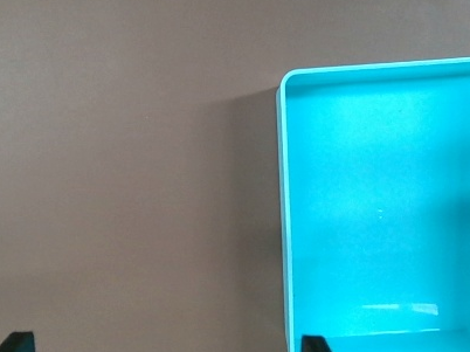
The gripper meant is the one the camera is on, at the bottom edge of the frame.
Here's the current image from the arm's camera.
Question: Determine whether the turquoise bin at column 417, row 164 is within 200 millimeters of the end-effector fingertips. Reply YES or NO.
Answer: NO

